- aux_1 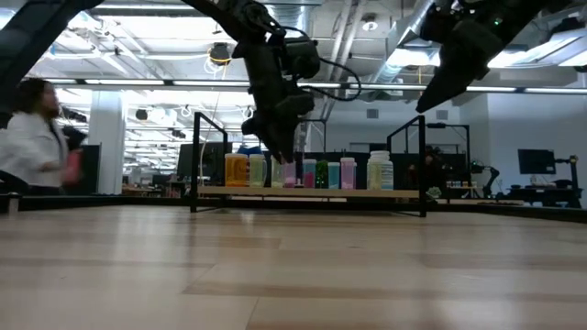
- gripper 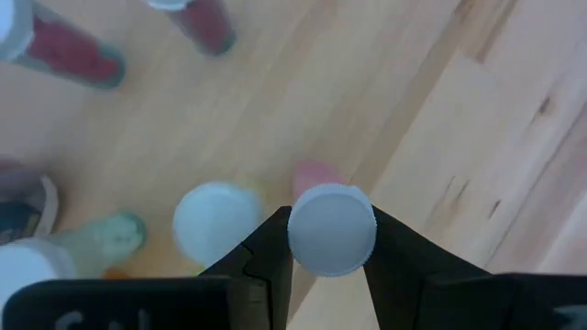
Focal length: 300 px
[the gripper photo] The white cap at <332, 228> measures 0.025 m across.
